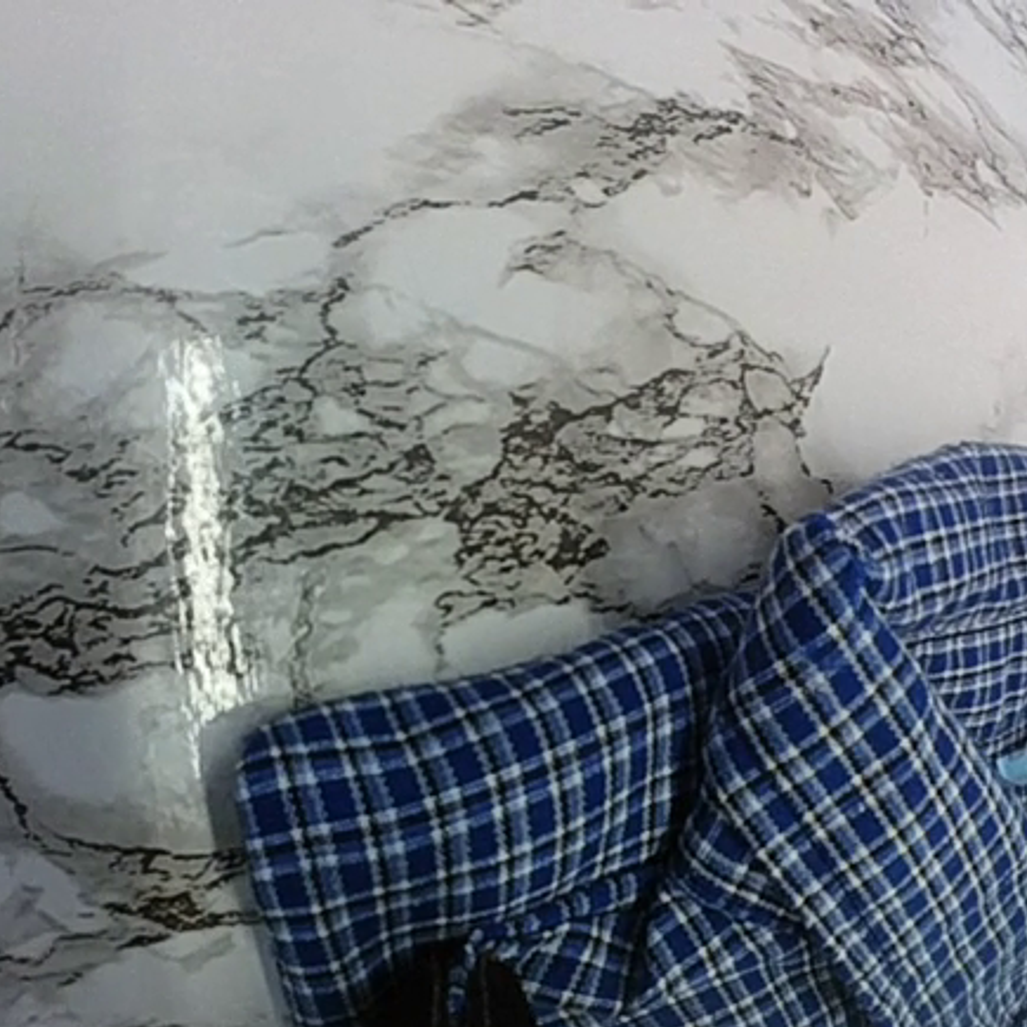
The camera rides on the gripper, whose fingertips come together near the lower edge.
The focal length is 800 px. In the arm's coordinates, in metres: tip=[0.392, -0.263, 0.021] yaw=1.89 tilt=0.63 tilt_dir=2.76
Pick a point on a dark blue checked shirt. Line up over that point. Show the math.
Dark blue checked shirt: at (751, 860)
Where the gripper would land: (461, 996)
Offset right in the image ~ 0.041 m
Offset up in the image ~ 0.013 m
Image right, in the arm's axes = (cos(yaw), sin(yaw)) = (cos(1.89), sin(1.89)) = (-0.314, 0.949)
Image up, in the arm's axes = (-sin(yaw), cos(yaw)) = (-0.949, -0.314)
Move = offset right * image right + offset up * image up = 0.041 * (-0.314, 0.949) + 0.013 * (-0.949, -0.314) = (-0.025, 0.035) m
New position = tip + move = (0.392, -0.263) + (-0.025, 0.035) = (0.367, -0.228) m
Distance to move = sqrt((-0.025)**2 + 0.035**2) = 0.043 m
Lined up before the move (within 0.02 m)? 0.043 >= 0.02, so no
